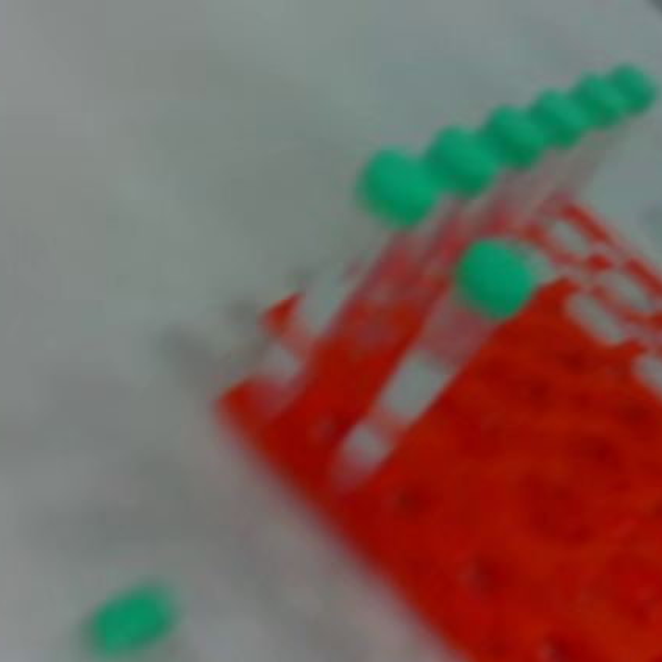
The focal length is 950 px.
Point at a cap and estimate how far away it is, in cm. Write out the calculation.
Position in the image: (494, 277)
Endpoints: (466, 253), (525, 301)
Size in the image = √((525 - 466)² + (301 - 253)²) = 76 px
True size ≈ 2.0 cm
Distance = focal length · true size / size in the image = 950 · 2.0 / 76 = 25.0 cm
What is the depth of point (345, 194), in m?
0.446
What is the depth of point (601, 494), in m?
0.319
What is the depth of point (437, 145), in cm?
28.2
